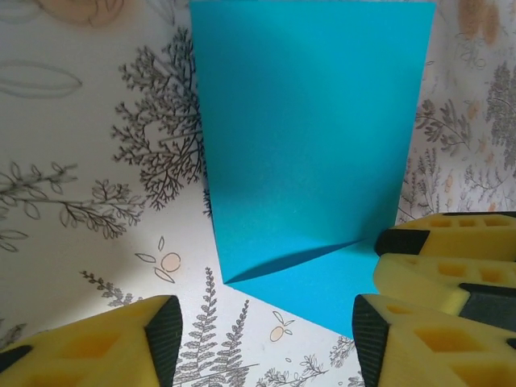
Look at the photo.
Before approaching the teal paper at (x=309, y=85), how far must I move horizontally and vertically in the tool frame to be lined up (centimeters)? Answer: right: 1.8 cm, then up: 5.6 cm
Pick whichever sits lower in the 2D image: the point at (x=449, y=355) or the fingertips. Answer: the point at (x=449, y=355)
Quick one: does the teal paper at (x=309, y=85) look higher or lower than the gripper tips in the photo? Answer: higher
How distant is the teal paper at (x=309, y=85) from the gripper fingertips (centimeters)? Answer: roughly 8.8 cm
